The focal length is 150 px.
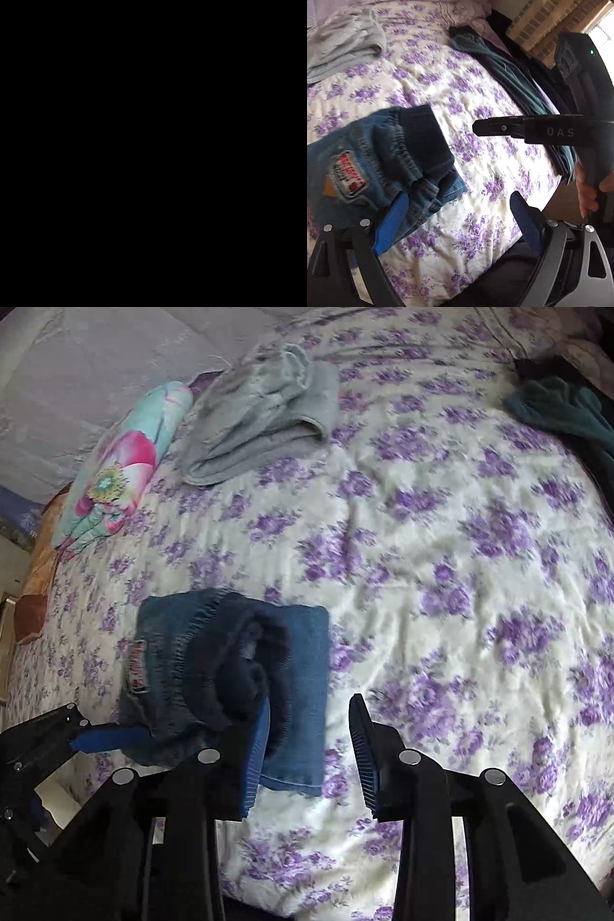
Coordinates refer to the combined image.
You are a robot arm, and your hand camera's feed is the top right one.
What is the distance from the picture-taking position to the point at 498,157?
29.2cm

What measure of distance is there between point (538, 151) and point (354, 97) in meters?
0.46

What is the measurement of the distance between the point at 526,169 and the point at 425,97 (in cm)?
27.5

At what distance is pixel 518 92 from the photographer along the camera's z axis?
40.5 cm

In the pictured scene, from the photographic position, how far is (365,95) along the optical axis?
8.76 inches

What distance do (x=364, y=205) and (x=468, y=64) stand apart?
44.5cm

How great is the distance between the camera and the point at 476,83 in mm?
362

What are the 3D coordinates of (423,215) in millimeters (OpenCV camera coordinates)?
(-51, 85, 180)

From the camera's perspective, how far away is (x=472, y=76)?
1.215 feet

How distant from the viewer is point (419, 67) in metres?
0.31

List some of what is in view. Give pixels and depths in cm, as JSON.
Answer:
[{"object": "blue jeans", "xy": [370, 165], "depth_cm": 16.6}, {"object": "purple-flowered bedspread", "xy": [436, 75], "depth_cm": 31.6}]

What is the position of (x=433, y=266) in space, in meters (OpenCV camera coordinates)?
(-0.039, 0.166, 0.162)

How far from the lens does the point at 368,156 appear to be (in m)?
0.17

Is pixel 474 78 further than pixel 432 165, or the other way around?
pixel 474 78

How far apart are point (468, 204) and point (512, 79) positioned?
0.41 metres

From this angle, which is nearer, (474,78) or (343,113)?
(343,113)

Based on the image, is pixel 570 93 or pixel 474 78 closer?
pixel 474 78

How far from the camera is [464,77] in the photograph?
35.3cm
